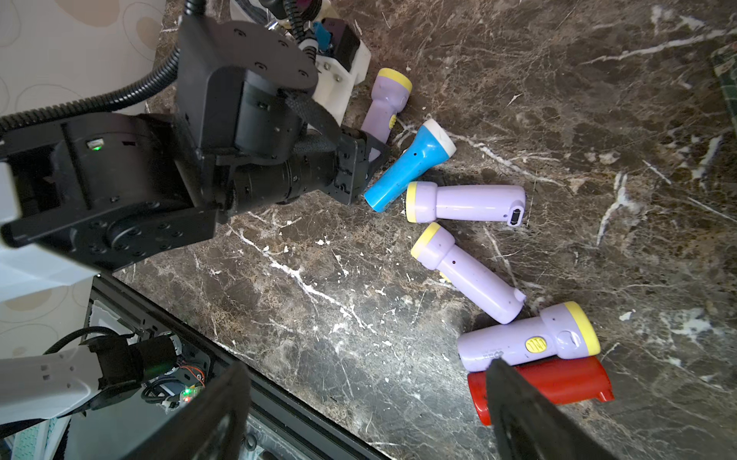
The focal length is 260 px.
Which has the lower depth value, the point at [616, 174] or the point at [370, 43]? the point at [616, 174]
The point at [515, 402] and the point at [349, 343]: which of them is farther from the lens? the point at [349, 343]
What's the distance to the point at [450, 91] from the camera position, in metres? 0.32 m
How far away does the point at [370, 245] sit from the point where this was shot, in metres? 0.35 m
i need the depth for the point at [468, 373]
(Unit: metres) 0.30 m
